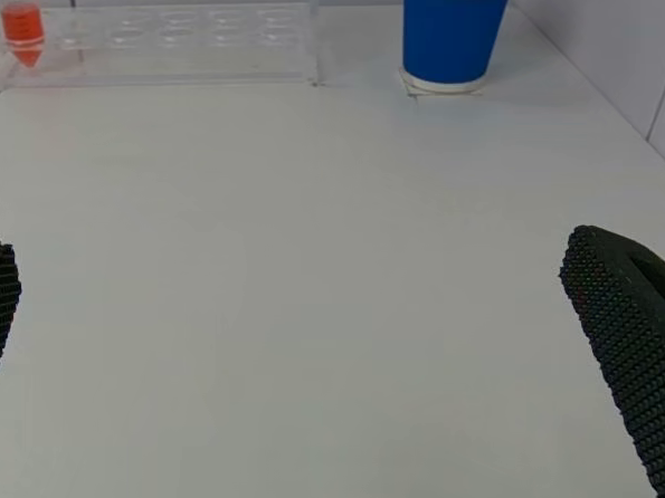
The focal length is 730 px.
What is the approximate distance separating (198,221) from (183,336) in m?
0.091

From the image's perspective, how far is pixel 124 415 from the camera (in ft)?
0.897

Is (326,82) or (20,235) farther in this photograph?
(326,82)

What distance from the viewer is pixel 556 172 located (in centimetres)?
44.9

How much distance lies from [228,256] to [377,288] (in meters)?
0.075

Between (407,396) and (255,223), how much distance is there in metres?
0.138

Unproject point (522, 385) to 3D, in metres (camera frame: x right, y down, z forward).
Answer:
(0.075, 0.056, 0.304)

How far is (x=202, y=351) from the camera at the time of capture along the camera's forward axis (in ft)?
1.004

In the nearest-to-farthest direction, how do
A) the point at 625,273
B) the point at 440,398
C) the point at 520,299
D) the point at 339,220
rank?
the point at 625,273 → the point at 440,398 → the point at 520,299 → the point at 339,220

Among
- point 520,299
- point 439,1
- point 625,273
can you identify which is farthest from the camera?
point 439,1

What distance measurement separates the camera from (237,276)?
1.148 feet

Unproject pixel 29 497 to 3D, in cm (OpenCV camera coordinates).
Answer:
(-10.6, 8.7, 23.9)

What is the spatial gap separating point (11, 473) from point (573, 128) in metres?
0.400

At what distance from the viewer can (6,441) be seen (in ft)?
0.848

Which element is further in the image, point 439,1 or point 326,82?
point 326,82

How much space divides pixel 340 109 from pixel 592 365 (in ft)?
0.841

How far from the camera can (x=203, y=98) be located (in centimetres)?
50.7

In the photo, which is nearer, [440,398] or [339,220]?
[440,398]

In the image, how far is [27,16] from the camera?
0.494m

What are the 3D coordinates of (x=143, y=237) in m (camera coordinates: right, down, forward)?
(-0.099, -0.006, 0.371)

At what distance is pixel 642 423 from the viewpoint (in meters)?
0.106

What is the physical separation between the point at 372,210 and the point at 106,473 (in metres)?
0.210

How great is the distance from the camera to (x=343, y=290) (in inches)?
13.62
